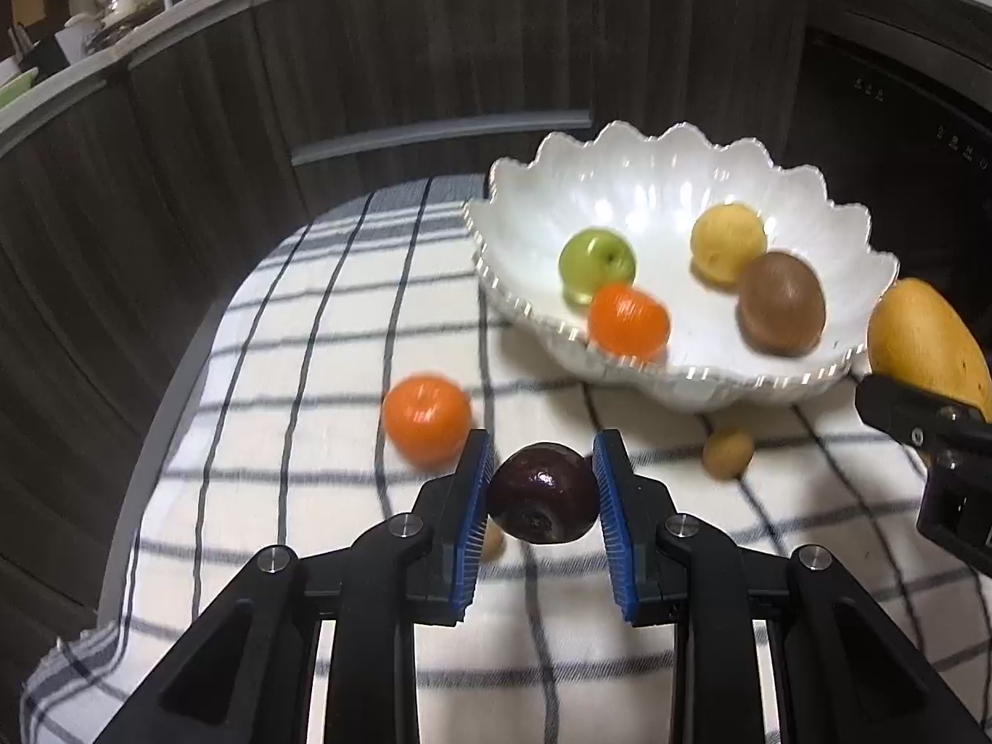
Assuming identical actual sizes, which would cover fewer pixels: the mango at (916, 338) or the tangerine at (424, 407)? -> the tangerine
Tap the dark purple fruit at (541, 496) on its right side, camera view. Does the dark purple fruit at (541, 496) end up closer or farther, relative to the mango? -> farther
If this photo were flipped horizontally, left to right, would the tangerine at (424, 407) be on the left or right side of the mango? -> right
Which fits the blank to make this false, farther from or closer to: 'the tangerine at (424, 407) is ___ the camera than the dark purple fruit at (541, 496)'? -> closer to
